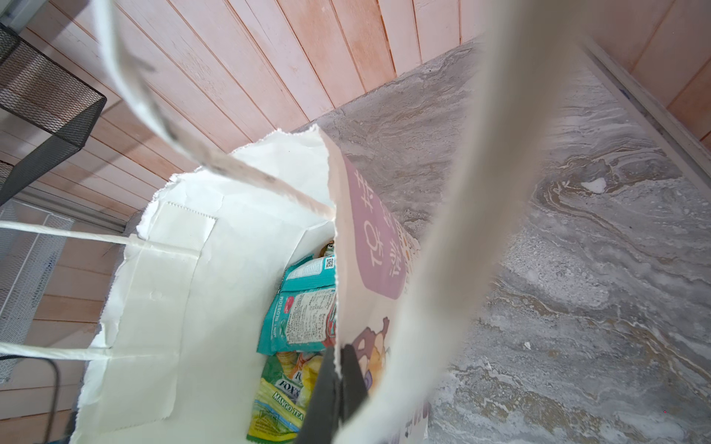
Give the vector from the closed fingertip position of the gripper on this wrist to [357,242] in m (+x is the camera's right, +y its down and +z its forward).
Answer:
(0.006, -0.041, 0.011)

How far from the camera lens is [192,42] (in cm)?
42.1

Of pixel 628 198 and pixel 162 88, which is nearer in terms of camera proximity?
pixel 628 198

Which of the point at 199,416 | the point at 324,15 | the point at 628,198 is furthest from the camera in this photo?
the point at 324,15

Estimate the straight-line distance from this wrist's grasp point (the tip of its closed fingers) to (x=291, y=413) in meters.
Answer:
0.167

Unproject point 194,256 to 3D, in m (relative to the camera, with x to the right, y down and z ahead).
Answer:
(-0.130, 0.031, 0.220)

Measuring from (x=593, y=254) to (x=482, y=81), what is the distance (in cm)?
26.7

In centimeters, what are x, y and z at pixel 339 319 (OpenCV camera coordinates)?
(-0.1, 3.2, 8.5)

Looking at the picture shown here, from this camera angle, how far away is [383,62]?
0.467m

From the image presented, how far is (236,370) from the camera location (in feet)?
0.780

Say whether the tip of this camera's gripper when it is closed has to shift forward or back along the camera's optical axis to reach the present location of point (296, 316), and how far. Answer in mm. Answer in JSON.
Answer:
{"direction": "forward", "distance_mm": 143}

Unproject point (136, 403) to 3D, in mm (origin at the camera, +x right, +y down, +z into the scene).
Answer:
(-156, 132, 189)

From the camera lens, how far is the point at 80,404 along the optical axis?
0.550 ft

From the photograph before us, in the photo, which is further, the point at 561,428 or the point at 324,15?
the point at 324,15

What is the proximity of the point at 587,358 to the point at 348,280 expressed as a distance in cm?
30.8

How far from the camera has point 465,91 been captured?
1.368ft

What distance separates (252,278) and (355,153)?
30.6cm

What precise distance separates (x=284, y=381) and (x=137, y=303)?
0.452 feet

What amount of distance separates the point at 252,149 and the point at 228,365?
0.641 ft

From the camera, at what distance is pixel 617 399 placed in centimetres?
23.1

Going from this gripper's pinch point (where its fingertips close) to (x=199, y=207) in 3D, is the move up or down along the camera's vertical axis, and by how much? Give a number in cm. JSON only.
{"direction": "up", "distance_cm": 6.0}

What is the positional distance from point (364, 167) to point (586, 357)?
1.190 ft

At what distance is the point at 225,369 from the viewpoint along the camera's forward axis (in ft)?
0.763

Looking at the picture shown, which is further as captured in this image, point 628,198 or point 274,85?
point 274,85

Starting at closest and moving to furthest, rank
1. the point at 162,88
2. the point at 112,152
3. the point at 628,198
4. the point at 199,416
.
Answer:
the point at 199,416, the point at 628,198, the point at 162,88, the point at 112,152

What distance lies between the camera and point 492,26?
393mm

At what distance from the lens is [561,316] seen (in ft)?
0.876
